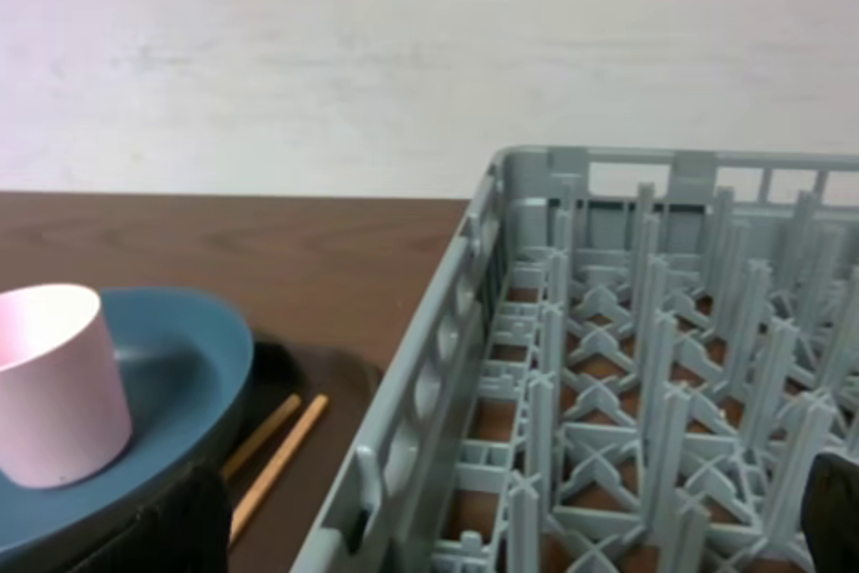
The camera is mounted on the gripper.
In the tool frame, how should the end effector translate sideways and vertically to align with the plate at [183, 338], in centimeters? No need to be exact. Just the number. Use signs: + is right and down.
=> (-21, 12)
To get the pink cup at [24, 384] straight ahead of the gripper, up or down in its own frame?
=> down
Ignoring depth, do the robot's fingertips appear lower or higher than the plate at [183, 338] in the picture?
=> lower
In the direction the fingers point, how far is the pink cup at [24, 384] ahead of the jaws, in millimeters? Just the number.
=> 145
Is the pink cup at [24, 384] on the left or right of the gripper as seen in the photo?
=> left
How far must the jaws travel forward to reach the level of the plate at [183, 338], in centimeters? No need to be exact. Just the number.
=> 26
